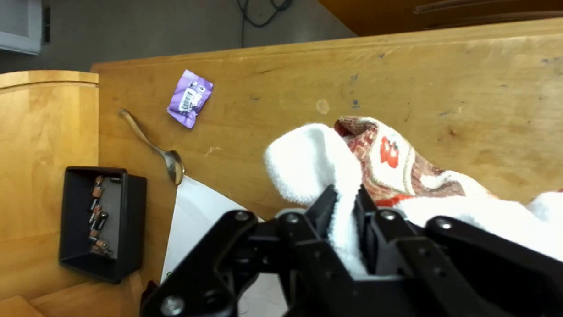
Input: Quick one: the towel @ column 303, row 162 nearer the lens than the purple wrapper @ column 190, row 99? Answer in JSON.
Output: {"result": true}
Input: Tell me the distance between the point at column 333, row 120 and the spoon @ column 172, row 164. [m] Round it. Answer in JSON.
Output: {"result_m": 0.26}
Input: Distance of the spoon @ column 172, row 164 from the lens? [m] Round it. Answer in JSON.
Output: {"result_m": 0.49}
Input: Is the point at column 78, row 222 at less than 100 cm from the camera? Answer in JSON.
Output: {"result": true}
